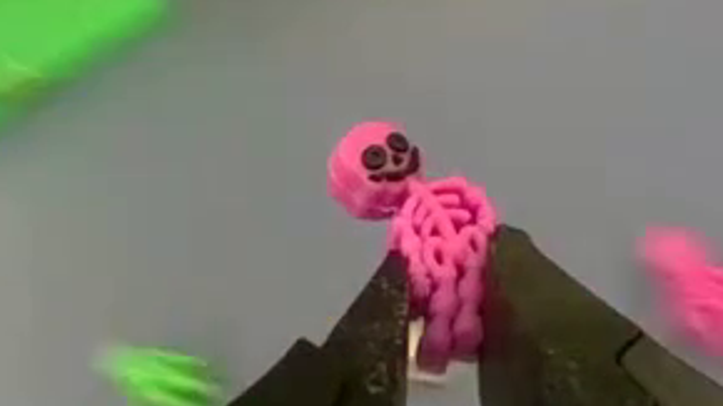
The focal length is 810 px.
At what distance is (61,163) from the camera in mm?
326

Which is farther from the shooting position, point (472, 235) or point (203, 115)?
point (203, 115)

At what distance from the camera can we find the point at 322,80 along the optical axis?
0.299 m

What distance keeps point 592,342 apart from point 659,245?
129mm

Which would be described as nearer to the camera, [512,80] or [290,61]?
[512,80]

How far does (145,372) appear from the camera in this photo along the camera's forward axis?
226 mm

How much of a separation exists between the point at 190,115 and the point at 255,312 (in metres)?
0.107

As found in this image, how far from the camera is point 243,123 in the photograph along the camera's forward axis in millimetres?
299

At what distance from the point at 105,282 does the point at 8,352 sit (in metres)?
0.038

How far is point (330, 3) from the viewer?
1.081 ft

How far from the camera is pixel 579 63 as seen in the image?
25.7cm

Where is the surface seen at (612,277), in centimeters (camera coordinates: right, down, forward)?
(6.2, 1.8, 20.6)

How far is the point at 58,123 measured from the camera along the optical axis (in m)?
0.347

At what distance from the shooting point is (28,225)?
0.308 m

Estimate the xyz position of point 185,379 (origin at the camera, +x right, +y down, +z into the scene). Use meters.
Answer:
(-0.048, 0.048, 0.224)

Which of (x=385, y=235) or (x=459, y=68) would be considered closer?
(x=385, y=235)

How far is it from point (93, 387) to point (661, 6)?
214 millimetres

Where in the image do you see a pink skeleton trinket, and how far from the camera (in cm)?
[417,232], 10.5 cm
